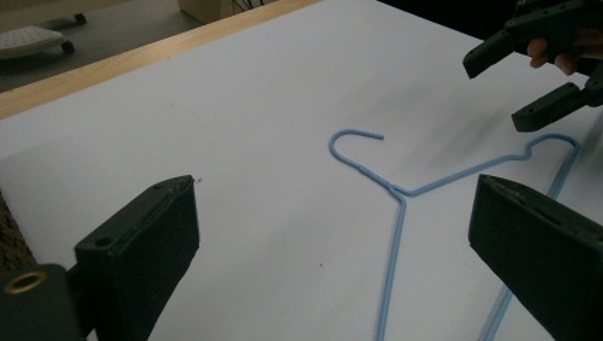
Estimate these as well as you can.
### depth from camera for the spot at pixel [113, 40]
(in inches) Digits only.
62.2

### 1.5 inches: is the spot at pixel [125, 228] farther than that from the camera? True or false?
True.

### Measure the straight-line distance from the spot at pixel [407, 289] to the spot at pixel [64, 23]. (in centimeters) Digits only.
220.1

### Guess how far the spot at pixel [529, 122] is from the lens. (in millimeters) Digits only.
224

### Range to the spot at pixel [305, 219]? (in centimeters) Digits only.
26.1

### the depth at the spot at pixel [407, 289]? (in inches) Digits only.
8.9

